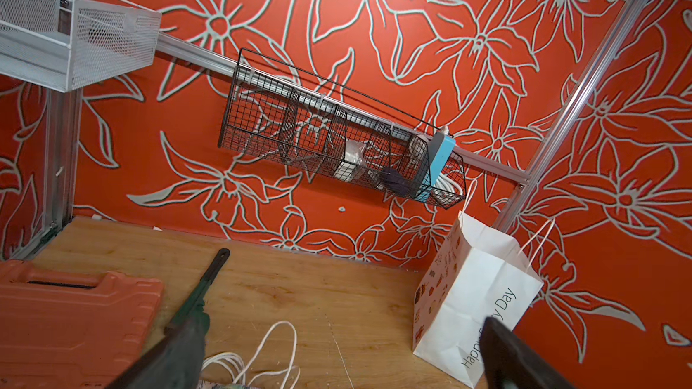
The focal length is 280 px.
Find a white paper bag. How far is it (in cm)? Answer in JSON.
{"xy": [465, 299], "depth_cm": 55.8}
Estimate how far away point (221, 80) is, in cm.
56.6
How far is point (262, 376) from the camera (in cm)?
45.3
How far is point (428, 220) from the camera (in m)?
0.892
